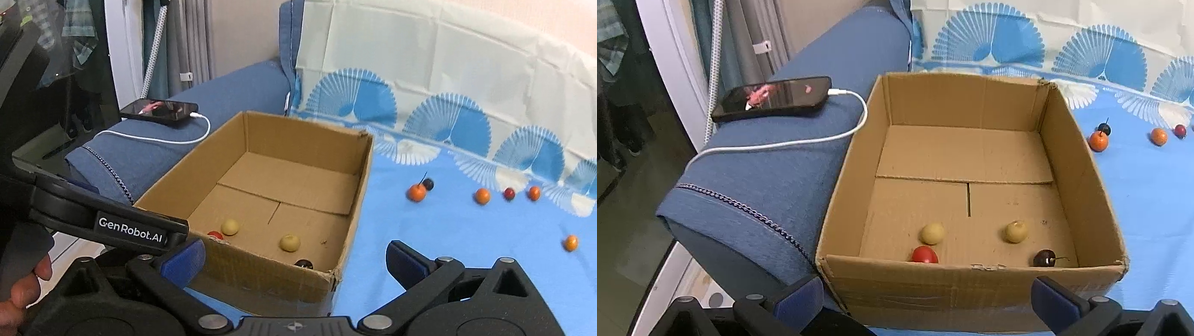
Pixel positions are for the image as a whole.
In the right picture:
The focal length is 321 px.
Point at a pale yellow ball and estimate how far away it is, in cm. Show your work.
Pixel: (933, 233)
Edges: (919, 237), (945, 232)
Apparent size = sqrt((945 - 919)^2 + (237 - 232)^2) = 26 px
Actual size: about 3.2 cm
Distance from the camera = focal length * actual size / apparent size = 321 * 3.2 / 26 = 39.5 cm
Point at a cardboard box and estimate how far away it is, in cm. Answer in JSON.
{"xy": [972, 279], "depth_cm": 26.0}
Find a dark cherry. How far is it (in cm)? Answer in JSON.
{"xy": [1043, 258], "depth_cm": 34.6}
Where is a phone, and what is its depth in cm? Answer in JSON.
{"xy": [772, 97], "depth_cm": 35.8}
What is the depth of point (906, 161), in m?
0.488
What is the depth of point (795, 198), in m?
0.301
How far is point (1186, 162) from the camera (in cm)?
51.9
